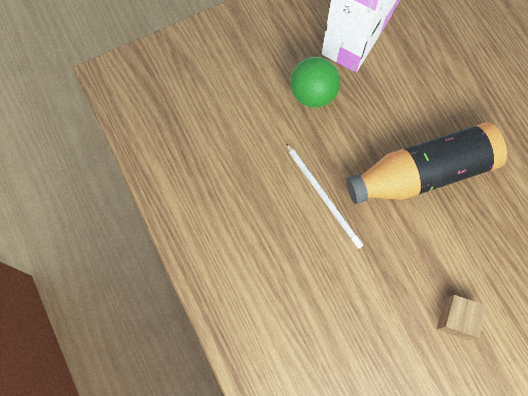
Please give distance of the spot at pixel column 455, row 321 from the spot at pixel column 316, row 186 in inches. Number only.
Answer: 7.9
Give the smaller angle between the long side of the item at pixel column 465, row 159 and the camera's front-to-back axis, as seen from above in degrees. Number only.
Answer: 71
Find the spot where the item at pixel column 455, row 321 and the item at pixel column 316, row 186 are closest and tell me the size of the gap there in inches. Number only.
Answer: 4.0
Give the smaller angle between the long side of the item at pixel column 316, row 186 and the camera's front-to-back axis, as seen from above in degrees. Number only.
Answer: 34
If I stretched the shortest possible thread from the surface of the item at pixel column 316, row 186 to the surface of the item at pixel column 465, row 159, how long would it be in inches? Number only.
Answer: 0.7
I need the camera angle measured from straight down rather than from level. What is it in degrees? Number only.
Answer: 17
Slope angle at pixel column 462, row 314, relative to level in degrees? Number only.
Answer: 0
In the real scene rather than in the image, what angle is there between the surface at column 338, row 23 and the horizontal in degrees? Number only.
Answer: 90
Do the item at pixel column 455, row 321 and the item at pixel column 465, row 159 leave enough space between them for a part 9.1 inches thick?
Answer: no
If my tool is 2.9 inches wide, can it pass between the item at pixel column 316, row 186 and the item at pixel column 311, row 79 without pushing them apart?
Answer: no
